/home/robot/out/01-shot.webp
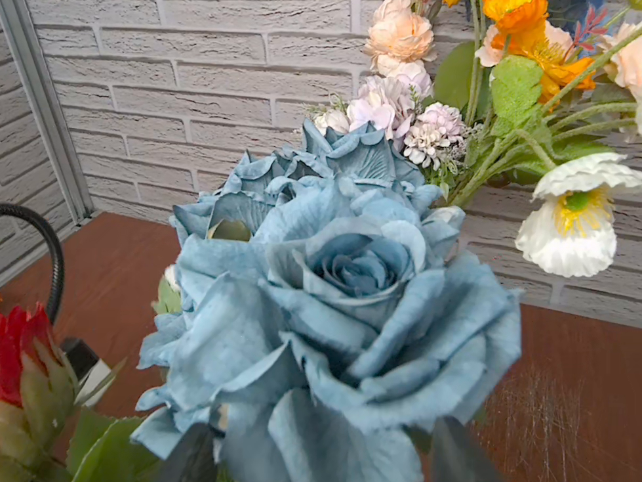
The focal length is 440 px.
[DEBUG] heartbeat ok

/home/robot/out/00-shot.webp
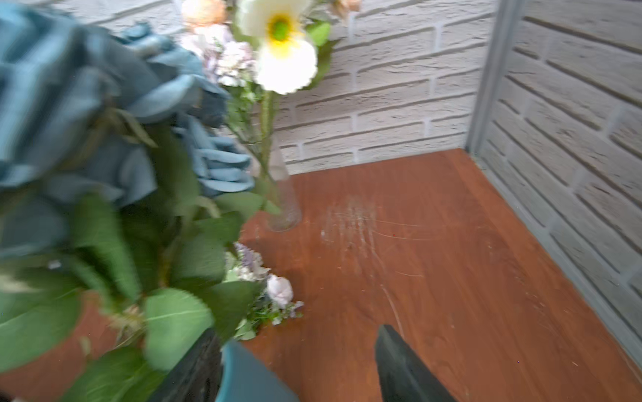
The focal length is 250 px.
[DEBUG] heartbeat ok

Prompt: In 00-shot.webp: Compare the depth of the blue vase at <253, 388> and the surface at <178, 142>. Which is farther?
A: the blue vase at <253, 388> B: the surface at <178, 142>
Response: A

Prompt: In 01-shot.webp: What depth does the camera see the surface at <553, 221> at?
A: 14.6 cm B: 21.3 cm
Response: B

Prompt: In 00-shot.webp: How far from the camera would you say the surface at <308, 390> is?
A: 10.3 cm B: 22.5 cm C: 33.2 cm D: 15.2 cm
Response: C

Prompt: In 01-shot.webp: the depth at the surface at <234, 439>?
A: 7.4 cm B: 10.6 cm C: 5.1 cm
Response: B

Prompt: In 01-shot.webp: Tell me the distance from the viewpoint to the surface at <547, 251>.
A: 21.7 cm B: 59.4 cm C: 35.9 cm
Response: A

